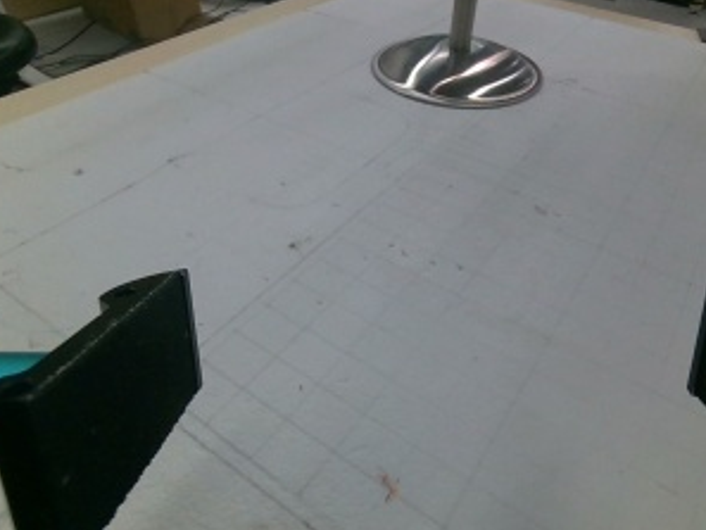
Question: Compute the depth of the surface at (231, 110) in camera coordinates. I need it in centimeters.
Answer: 39.1

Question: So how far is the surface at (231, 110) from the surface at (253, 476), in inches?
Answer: 11.2

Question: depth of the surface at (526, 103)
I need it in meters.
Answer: 0.404

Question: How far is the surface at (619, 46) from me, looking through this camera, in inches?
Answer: 19.6

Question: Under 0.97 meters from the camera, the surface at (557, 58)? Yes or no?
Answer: Yes

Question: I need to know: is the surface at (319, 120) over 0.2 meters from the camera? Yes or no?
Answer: Yes

